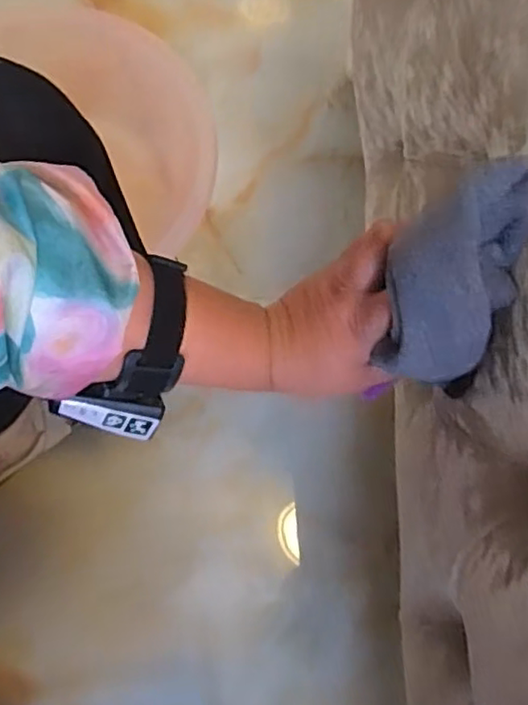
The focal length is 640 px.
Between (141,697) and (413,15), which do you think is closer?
(413,15)

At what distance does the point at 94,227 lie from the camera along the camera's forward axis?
313 mm

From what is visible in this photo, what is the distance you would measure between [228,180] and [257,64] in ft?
0.65

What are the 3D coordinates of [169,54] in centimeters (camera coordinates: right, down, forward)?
(-11.7, -36.5, 75.7)

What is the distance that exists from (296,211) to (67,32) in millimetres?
359

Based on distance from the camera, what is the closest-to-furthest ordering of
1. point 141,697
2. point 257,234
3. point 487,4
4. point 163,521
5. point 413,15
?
point 487,4 < point 413,15 < point 141,697 < point 163,521 < point 257,234

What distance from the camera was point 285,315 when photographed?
396 millimetres

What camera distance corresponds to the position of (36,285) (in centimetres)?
28.6

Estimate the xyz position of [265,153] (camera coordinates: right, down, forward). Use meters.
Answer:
(-0.001, -0.262, 0.832)

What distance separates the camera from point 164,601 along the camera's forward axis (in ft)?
2.29

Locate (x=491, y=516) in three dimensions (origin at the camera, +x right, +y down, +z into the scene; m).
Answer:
(0.130, 0.094, 0.396)

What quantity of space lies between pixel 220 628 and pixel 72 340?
19.15 inches

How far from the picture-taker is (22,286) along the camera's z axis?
275 millimetres

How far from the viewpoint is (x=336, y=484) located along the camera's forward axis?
2.406 feet

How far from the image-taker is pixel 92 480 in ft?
2.34

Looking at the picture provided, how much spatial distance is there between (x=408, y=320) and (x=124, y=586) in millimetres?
516

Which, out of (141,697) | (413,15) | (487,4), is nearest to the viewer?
(487,4)

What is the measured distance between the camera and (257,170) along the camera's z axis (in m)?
0.82

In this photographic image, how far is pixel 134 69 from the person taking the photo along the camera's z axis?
2.526 feet

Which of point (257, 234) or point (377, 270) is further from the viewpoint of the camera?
point (257, 234)

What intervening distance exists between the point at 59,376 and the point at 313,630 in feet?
1.60

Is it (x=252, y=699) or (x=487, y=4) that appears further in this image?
(x=252, y=699)

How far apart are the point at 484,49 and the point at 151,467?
0.54m
